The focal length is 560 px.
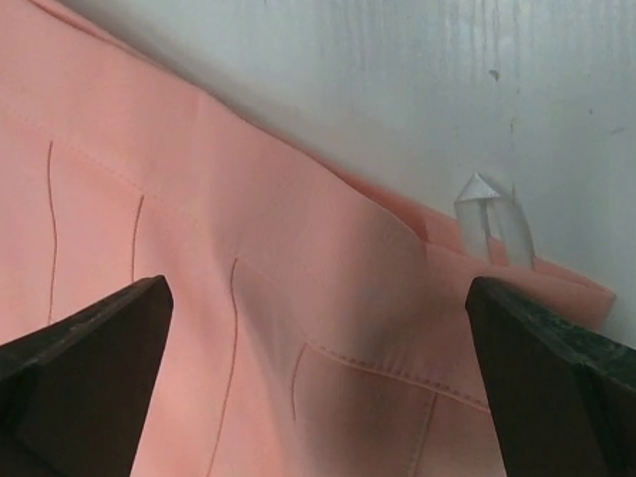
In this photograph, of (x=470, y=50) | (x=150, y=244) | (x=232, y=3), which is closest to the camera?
(x=470, y=50)

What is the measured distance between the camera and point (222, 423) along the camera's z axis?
190 mm

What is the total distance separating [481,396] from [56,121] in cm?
16.8

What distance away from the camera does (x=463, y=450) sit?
0.16 m

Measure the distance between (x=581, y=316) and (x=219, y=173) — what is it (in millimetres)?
111

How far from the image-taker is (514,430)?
114mm

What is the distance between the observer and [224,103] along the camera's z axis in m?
0.17

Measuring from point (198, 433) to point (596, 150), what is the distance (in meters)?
0.15

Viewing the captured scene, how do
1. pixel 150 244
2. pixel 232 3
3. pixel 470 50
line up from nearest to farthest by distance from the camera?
1. pixel 470 50
2. pixel 232 3
3. pixel 150 244

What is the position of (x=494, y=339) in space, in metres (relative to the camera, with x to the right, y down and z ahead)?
(0.041, 0.023, 0.127)

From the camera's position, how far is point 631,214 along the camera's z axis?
0.417 ft

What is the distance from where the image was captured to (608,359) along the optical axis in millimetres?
86

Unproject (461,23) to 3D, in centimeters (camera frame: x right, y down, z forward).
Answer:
(3.6, -5.3, 13.5)

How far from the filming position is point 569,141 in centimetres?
13.0

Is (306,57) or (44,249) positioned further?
(44,249)

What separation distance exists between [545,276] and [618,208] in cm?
2.4

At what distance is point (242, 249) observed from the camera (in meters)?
0.17

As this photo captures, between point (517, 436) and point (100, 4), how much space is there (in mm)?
179

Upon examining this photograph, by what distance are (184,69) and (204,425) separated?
0.391 feet

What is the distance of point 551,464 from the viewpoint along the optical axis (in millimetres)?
95

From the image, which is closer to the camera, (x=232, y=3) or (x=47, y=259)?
(x=232, y=3)

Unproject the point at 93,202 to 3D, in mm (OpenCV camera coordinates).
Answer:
(-80, -13, 200)

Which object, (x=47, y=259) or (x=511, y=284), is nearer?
(x=511, y=284)
